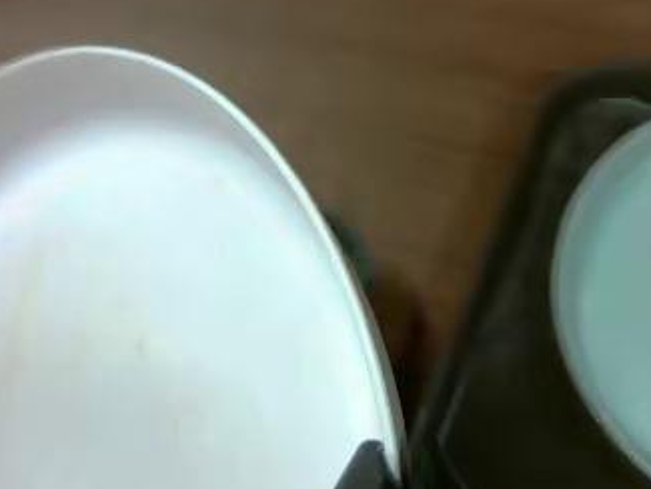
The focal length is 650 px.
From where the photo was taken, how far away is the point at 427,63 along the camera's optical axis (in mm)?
333

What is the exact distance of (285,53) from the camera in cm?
34.7

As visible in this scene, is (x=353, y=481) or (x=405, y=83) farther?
(x=405, y=83)

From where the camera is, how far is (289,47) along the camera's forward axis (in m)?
0.35

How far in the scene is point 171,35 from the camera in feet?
1.19

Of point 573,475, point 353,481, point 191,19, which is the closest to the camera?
point 353,481

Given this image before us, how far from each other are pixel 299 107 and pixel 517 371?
16.9 cm

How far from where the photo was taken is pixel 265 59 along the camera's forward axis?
0.35 m

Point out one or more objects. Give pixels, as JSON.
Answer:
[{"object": "held plate", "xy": [67, 335]}]

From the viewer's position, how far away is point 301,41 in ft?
1.14

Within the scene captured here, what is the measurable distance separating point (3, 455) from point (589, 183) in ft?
0.80

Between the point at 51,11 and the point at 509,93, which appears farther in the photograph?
the point at 51,11

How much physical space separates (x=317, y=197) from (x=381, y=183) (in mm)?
32

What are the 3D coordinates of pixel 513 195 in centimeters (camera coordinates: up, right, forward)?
(2.3, 9.0, 30.2)

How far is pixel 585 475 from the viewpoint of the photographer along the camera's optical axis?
26.1 centimetres

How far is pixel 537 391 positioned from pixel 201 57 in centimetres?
24.1

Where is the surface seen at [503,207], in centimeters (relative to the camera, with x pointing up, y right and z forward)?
(1.8, 8.5, 30.1)

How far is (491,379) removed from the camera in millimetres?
279
